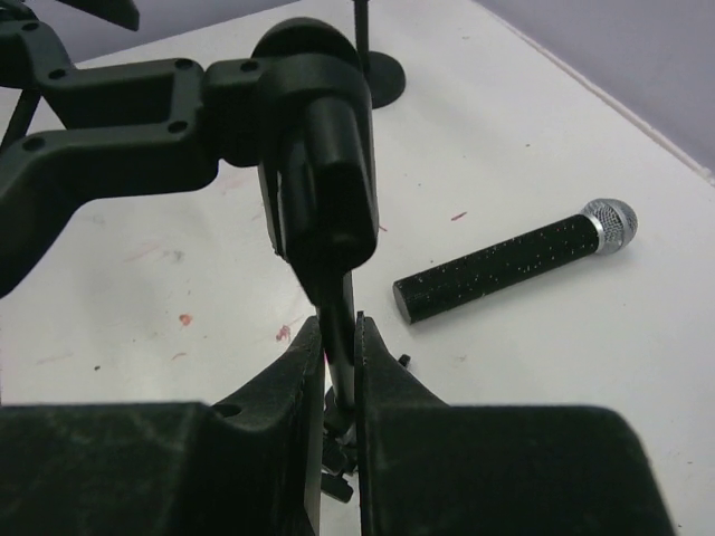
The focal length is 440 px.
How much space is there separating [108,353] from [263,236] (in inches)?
6.87

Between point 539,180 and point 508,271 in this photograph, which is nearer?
point 508,271

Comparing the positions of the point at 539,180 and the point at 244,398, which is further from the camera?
the point at 539,180

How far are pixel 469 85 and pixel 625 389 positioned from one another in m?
0.407

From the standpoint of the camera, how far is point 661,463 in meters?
0.317

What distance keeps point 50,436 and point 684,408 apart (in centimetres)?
42.2

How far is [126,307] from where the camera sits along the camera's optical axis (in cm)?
40.5

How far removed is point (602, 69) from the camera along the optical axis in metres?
0.549

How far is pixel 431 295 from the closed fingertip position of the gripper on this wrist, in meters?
0.223

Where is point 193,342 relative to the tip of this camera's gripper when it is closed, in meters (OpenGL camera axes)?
(-0.140, -0.043, -0.234)

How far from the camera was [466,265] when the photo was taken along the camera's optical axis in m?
0.373

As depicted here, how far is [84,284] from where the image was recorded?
1.381ft

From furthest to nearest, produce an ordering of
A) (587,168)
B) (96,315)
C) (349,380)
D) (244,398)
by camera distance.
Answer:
(587,168), (96,315), (349,380), (244,398)

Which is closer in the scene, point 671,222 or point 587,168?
point 671,222

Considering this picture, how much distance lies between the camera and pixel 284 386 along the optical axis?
0.087 meters

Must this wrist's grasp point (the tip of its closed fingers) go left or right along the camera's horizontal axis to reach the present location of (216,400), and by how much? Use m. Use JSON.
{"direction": "left", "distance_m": 0.111}

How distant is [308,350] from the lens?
110 millimetres

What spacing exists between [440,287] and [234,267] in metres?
0.199

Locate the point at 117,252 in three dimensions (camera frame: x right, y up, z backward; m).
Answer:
(-0.245, 0.018, -0.440)

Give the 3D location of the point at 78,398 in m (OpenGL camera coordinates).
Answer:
(-0.234, -0.106, -0.360)

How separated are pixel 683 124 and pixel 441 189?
0.287m

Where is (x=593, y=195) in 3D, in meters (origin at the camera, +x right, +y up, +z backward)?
(0.245, 0.078, -0.458)

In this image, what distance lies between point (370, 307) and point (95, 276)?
0.890ft

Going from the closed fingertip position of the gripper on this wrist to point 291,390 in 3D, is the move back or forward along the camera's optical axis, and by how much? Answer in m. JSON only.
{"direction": "back", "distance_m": 0.064}

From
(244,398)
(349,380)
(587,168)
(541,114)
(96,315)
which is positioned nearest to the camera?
(244,398)

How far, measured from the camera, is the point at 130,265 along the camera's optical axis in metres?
0.431

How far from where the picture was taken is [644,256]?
16.34 inches
